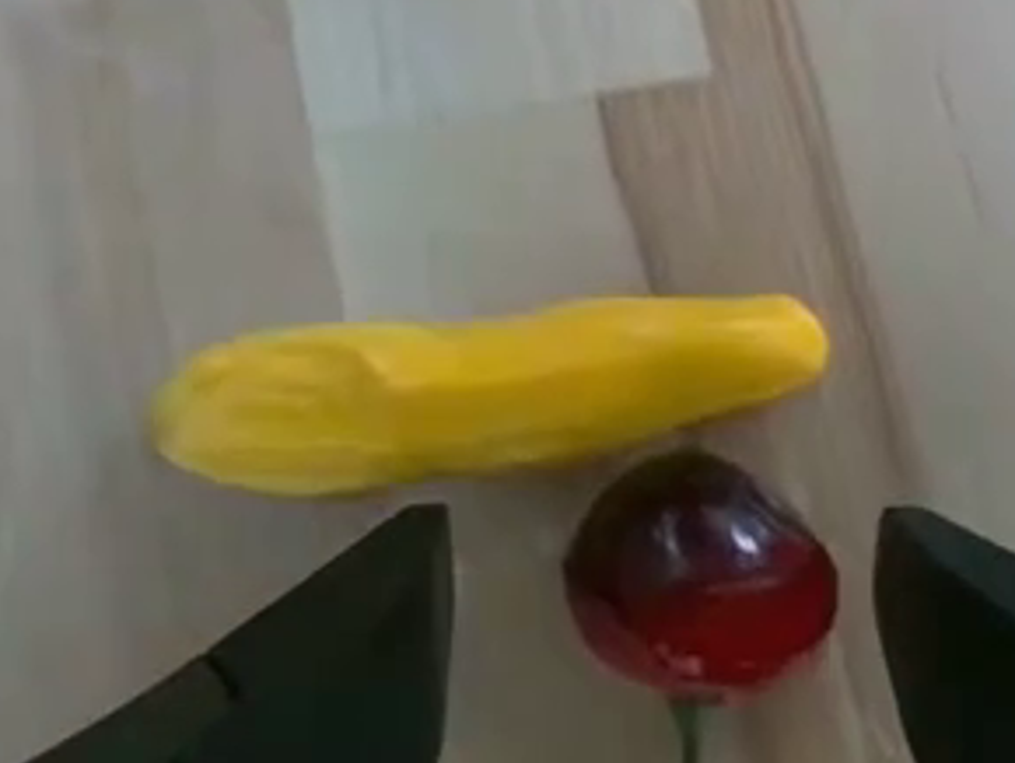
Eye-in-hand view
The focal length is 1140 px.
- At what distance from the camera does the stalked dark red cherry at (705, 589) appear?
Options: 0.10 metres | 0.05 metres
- 0.10 metres
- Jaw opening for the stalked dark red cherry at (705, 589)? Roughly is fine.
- 0.02 metres
